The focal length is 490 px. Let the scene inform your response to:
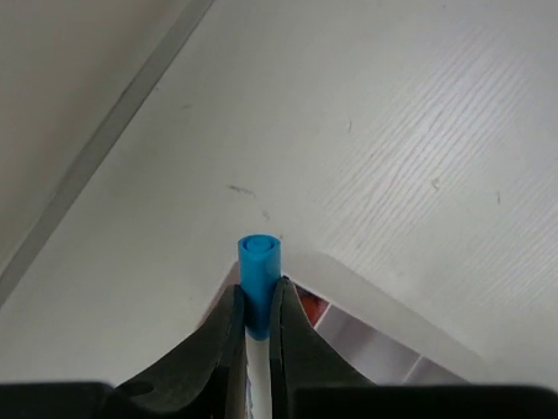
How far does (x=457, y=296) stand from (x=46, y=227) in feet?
1.207

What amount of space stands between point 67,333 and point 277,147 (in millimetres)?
258

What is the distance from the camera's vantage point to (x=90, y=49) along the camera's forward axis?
1.268 ft

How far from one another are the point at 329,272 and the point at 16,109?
266 millimetres

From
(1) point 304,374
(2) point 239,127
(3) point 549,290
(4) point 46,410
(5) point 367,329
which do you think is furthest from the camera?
(2) point 239,127

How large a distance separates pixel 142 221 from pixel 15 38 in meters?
0.163

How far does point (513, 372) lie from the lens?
30.9cm

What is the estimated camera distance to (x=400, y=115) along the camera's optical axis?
34.6cm

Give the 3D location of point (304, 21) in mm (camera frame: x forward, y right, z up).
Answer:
(377, 20, 143)

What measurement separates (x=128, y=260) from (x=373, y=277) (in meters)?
0.211

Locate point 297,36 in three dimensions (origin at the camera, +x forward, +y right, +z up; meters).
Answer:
(0.378, 0.014, 0.132)

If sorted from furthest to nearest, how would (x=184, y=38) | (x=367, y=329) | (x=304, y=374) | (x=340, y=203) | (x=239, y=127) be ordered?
(x=184, y=38) > (x=239, y=127) > (x=340, y=203) > (x=367, y=329) > (x=304, y=374)

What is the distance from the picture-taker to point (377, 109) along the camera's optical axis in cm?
35.3

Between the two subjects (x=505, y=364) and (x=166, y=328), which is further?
(x=166, y=328)

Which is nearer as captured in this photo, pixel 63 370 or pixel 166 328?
pixel 166 328

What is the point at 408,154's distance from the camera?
1.124 feet

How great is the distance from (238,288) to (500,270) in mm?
240

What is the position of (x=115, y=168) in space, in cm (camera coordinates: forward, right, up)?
(42.9, -14.4, 3.6)

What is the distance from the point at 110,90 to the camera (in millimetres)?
433

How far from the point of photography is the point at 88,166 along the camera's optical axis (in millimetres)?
447

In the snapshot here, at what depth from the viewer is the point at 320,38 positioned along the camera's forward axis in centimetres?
37.1

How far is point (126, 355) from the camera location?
414 mm

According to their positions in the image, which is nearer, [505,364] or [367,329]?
[367,329]
